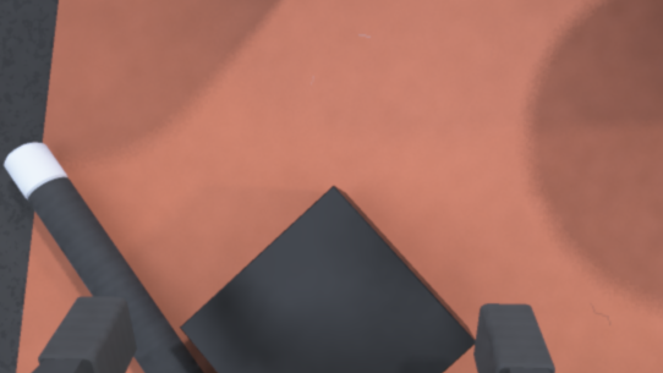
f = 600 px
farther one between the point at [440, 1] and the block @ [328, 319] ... The point at [440, 1]
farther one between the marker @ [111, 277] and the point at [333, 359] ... The marker @ [111, 277]
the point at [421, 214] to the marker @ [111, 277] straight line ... 3.5 inches
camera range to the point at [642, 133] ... 6.5 inches
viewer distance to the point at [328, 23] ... 7.1 inches
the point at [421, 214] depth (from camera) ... 6.7 inches
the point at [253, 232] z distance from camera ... 7.0 inches
